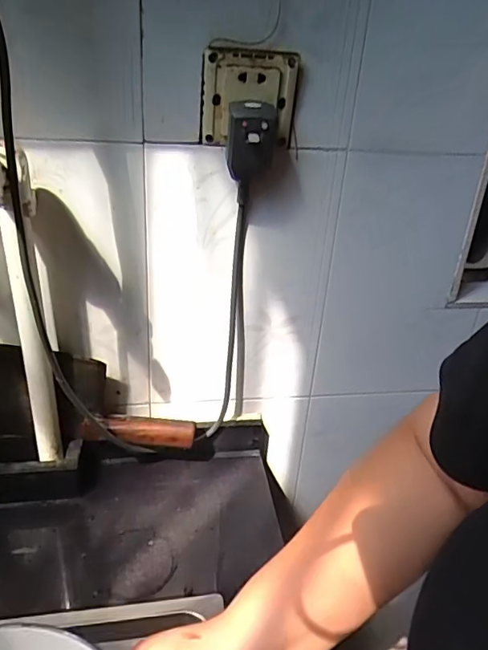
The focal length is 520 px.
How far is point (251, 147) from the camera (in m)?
0.447
